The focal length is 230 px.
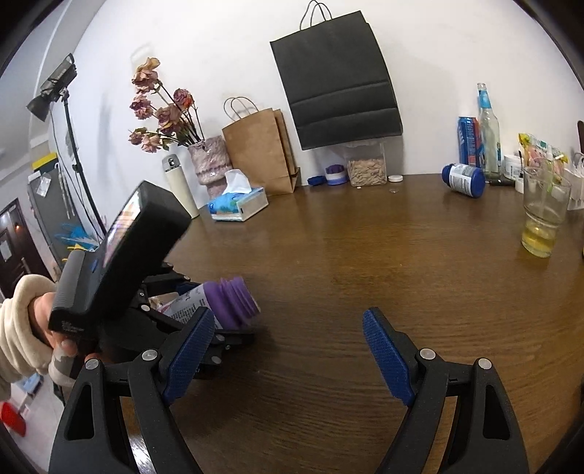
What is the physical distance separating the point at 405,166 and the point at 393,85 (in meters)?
0.236

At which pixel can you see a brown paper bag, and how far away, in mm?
(259, 149), 621 mm

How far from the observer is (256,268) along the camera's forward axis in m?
0.329

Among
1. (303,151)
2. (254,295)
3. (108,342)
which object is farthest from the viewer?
(303,151)

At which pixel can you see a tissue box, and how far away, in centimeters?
[237,204], 50.9 centimeters

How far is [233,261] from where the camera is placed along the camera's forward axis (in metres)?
0.367

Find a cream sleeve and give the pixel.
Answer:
(18, 328)

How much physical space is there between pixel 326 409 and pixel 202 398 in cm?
10.8

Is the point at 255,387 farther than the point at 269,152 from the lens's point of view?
No

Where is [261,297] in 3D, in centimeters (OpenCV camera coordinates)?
(-3.3, 6.0, 26.5)

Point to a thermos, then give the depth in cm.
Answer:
[179,186], 66.2 cm

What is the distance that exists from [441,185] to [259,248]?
0.443 meters

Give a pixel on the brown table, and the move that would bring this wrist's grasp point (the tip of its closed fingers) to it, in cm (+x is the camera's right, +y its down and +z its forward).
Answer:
[347, 255], offset (7.7, -2.7, 16.8)

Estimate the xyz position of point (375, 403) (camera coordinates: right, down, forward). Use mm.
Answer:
(61, 110, 123)

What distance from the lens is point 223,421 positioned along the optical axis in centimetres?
13.3

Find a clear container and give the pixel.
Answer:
(367, 166)

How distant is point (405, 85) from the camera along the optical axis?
16.49 inches

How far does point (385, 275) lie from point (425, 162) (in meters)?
0.481

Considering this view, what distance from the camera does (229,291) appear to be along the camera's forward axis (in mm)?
196

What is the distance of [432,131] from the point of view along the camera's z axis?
46.0 centimetres

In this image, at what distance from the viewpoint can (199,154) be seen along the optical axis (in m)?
0.633

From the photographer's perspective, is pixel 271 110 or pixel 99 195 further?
pixel 99 195

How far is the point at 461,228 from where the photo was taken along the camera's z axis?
269mm
